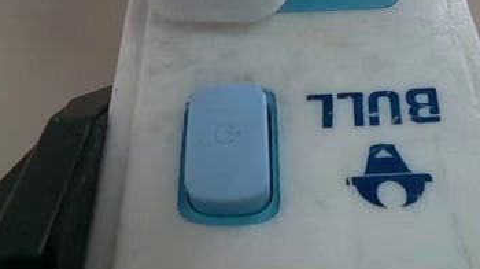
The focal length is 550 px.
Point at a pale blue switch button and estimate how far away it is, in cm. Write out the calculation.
Position in the image: (228, 168)
Edge pixels: (184, 150), (269, 150)
Size in pixels = 269 - 184 = 85 px
Actual size ≈ 1.2 cm
Distance = focal length * actual size / size in pixels = 550 * 1.2 / 85 = 7.8 cm
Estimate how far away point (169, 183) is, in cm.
7.5
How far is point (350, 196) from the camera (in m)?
0.073
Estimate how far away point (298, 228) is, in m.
0.071
